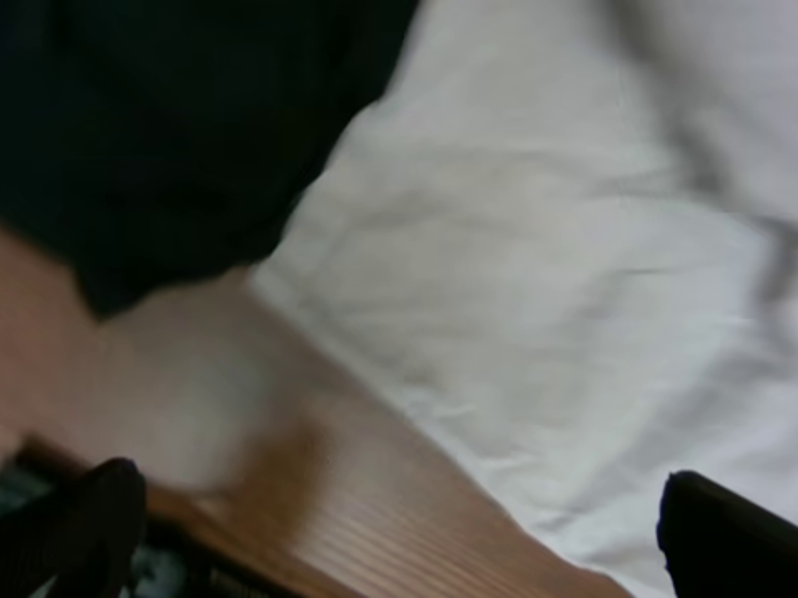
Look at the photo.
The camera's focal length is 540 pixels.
<question>To get the fabric @ x=615, y=339 to the horizontal middle of the wrist-camera image, which way does it need to be moved sideways?</question>
<answer>left</answer>
<question>Horizontally, relative to the fabric @ x=615, y=339, is the black garment @ x=132, y=122 left or right in the picture?</question>
<answer>left</answer>
